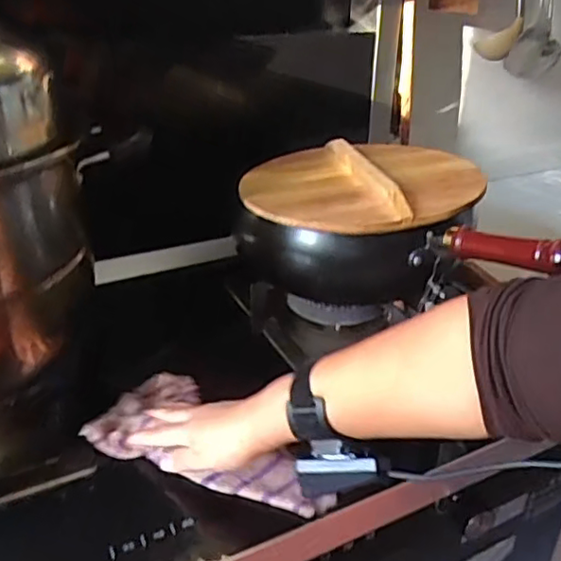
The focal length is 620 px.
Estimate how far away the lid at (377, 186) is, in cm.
72.4
